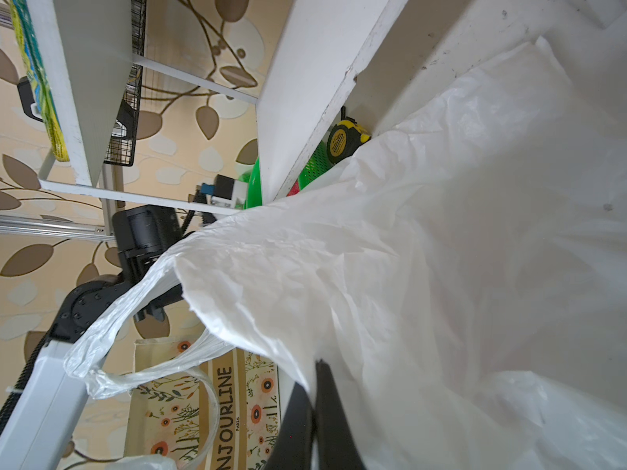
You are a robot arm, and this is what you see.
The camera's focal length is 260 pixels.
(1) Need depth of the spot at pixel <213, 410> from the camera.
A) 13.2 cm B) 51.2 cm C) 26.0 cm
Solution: B) 51.2 cm
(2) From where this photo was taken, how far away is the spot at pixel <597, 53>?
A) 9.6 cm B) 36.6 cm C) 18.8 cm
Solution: C) 18.8 cm
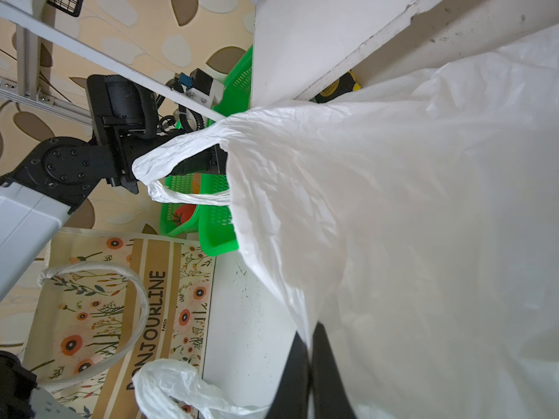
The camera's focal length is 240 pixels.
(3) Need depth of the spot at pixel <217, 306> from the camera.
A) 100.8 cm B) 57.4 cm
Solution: B) 57.4 cm
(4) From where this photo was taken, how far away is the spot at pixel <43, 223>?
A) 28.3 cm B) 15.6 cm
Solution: A) 28.3 cm
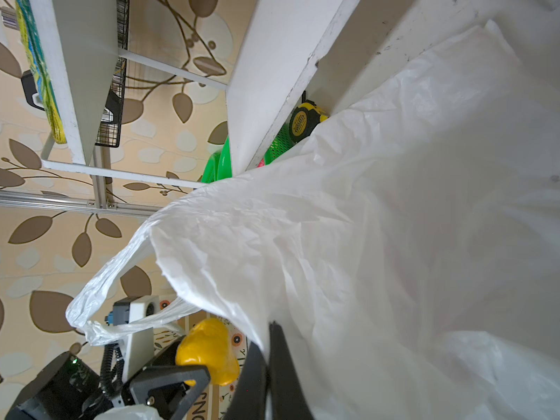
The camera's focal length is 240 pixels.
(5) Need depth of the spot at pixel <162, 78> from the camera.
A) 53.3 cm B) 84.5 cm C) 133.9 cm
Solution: A) 53.3 cm
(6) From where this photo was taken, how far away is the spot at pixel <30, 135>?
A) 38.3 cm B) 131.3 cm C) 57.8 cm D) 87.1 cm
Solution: C) 57.8 cm
